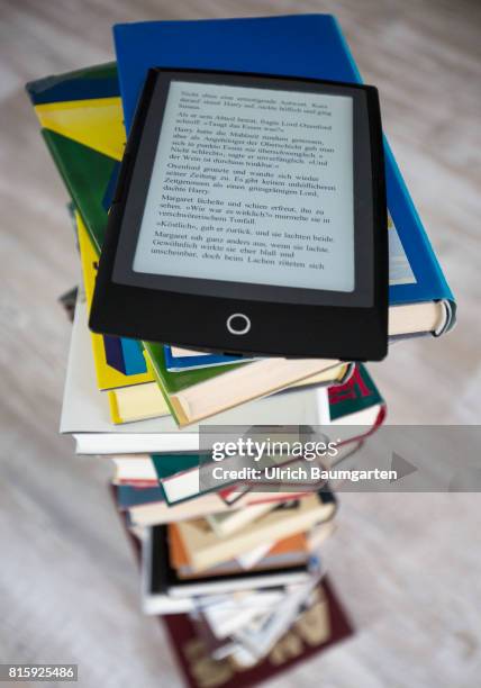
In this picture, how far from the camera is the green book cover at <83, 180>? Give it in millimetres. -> 383
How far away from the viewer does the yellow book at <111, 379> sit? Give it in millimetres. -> 373
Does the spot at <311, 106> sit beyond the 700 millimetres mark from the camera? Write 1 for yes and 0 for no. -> 0
